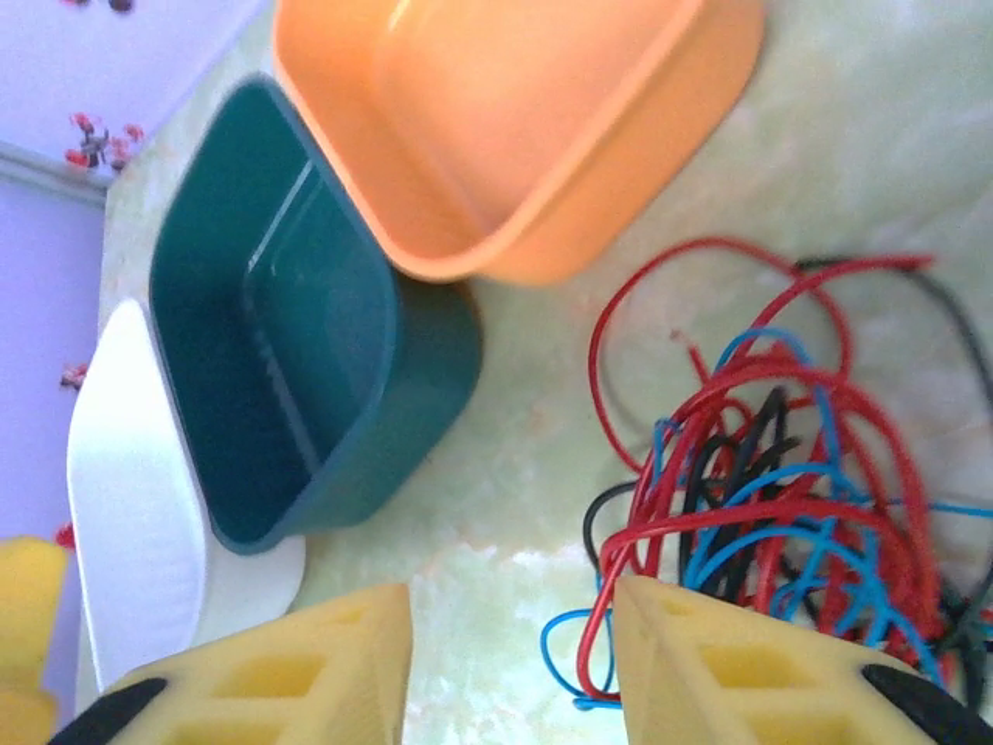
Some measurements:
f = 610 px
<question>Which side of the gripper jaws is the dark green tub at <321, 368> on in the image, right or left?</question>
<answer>left</answer>
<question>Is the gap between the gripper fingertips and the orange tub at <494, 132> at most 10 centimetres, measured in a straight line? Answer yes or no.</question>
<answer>no</answer>
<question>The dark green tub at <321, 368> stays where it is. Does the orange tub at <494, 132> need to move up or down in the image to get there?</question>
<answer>down</answer>
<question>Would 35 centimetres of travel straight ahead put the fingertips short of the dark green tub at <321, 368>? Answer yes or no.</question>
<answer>no</answer>
